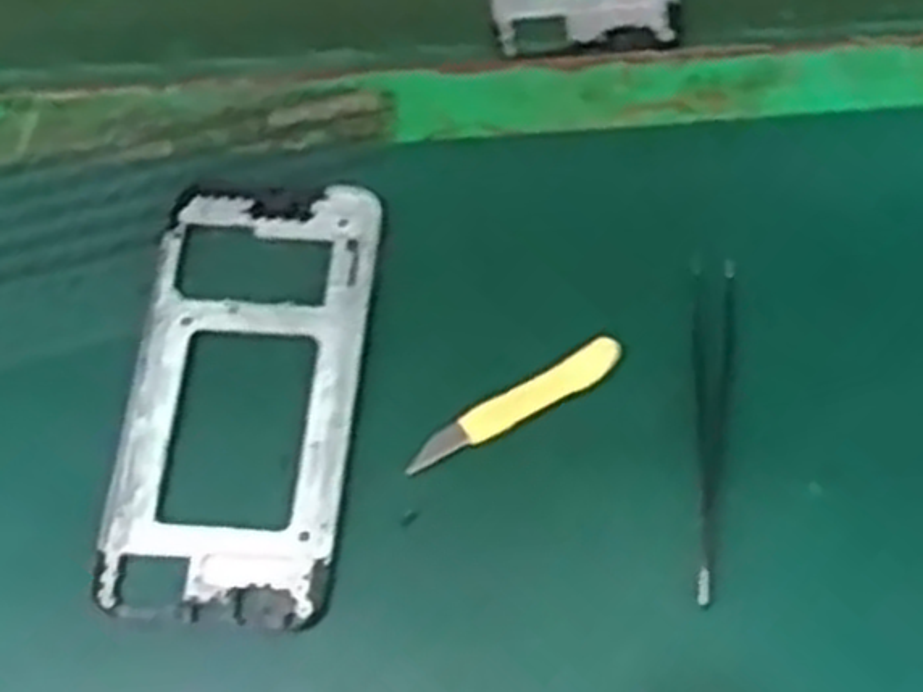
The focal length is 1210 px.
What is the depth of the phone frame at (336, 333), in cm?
41.2
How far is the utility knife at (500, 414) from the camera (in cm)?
41.2
